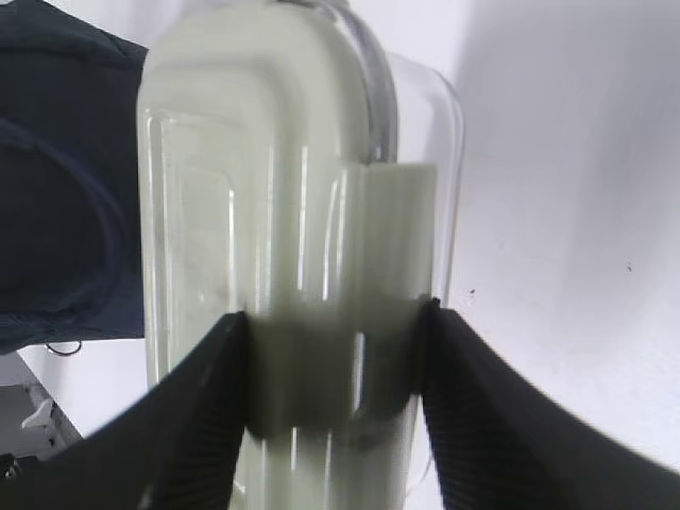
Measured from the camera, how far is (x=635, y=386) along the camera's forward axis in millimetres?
215

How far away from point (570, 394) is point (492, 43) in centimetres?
17.5

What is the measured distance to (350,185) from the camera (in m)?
0.097

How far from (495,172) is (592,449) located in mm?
210

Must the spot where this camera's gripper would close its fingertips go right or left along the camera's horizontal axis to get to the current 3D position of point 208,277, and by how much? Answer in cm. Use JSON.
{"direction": "left", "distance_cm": 3.4}

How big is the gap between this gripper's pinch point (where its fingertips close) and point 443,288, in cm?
16.7

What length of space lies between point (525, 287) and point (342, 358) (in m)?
0.169

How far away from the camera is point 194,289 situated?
5.61 inches

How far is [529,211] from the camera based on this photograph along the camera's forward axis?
9.85 inches

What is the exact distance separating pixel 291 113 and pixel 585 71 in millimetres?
187

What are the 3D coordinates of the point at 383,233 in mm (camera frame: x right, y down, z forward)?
(8, 0, 100)

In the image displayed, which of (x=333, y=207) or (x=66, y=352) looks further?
(x=66, y=352)

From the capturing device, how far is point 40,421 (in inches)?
94.94

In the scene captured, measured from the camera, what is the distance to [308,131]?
0.101m

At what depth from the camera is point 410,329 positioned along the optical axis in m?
0.109

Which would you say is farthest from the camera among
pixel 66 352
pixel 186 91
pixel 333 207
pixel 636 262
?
pixel 66 352

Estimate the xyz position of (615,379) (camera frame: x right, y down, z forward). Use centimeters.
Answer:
(11.5, 6.0, 22.0)

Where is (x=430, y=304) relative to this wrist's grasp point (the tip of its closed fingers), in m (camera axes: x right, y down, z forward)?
(0.021, -0.010, -0.006)

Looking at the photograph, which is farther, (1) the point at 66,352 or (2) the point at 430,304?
(1) the point at 66,352

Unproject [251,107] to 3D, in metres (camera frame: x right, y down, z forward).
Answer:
(-0.019, -0.027, 0.109)

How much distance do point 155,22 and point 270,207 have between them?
0.526m

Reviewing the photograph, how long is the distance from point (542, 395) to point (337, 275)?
0.041 metres

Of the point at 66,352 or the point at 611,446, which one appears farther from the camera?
the point at 66,352

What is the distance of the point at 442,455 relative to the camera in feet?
0.331

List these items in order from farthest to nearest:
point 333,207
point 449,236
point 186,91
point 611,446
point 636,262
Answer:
point 449,236 → point 636,262 → point 186,91 → point 333,207 → point 611,446

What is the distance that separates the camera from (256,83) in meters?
0.108

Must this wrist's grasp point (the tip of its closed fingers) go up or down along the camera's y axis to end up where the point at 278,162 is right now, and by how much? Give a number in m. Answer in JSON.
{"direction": "up", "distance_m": 0.040}
